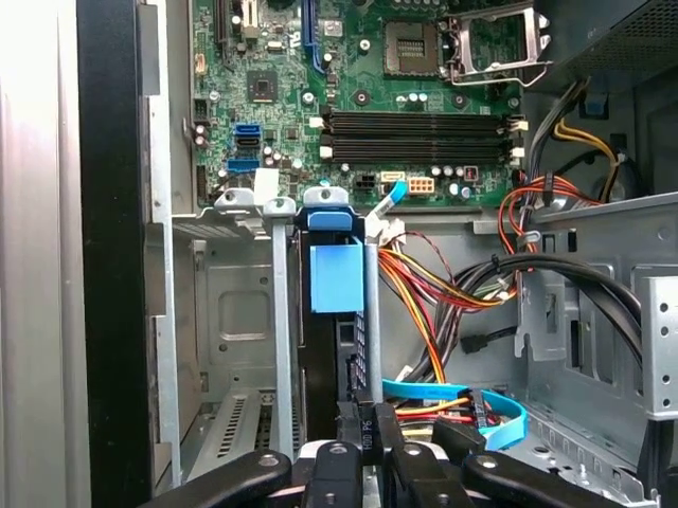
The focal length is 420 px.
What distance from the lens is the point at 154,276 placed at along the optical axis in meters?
0.141

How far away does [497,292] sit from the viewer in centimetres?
28.7

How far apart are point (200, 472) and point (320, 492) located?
0.393ft

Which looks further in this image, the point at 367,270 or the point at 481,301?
the point at 481,301

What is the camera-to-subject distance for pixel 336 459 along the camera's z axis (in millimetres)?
104

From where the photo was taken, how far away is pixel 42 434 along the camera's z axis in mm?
295

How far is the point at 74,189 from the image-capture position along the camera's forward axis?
299 millimetres

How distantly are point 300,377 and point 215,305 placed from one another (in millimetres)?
161

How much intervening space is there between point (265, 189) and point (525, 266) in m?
0.170

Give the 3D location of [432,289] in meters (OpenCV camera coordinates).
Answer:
(0.058, 0.019, 0.261)

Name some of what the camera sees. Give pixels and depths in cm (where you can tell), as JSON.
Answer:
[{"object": "flat light-blue cables", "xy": [455, 394]}, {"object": "drive cage", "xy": [229, 308], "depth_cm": 30.7}, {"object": "motherboard", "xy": [350, 84], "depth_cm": 30.4}, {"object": "disk", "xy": [338, 278], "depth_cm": 16.1}]

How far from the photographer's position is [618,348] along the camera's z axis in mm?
233

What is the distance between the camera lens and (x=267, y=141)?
0.296m

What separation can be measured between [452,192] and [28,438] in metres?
0.352

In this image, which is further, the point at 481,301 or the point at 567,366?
the point at 567,366

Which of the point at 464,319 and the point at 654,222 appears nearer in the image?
the point at 654,222

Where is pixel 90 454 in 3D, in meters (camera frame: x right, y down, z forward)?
(-0.081, 0.063, 0.134)

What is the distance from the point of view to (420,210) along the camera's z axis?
1.032 ft
